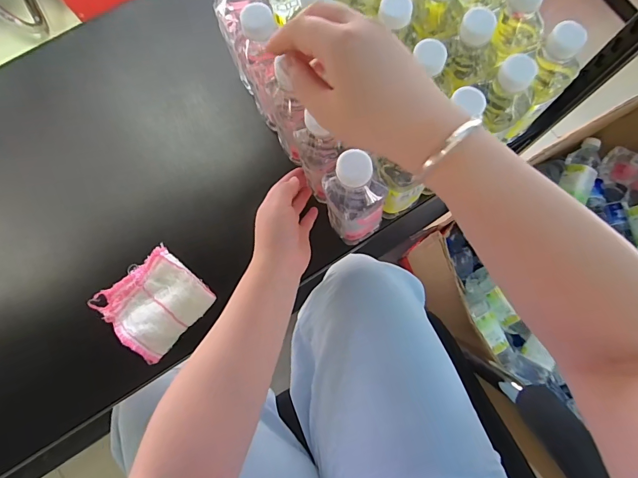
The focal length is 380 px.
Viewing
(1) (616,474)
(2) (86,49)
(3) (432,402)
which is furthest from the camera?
(2) (86,49)

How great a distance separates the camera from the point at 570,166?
0.752m

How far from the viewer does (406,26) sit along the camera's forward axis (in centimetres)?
36.5

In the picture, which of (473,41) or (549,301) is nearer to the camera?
(549,301)

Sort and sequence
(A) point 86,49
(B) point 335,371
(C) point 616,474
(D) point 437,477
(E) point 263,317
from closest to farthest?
(C) point 616,474 < (E) point 263,317 < (D) point 437,477 < (B) point 335,371 < (A) point 86,49

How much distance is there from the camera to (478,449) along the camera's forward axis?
434 mm

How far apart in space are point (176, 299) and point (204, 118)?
244 mm

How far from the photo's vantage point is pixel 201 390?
30.7cm

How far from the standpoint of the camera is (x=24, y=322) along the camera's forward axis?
51.0cm

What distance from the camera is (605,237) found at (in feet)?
0.728

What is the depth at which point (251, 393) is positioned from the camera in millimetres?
325

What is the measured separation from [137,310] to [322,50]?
1.236 ft

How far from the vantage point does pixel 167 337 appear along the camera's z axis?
454 mm

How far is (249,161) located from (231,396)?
1.006 feet

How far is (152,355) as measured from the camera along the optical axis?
450 millimetres

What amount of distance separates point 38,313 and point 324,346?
1.228 feet

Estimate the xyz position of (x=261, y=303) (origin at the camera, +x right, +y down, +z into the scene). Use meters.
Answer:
(-0.053, 0.060, 0.353)

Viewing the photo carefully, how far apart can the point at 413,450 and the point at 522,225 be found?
0.303 m

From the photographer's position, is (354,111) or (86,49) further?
(86,49)

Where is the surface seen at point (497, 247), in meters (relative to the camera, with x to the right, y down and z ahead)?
(0.121, 0.006, 0.249)

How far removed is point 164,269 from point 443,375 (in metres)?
0.368

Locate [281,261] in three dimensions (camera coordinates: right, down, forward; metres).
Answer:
(-0.036, 0.022, 0.375)

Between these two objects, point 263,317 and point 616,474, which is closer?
point 616,474
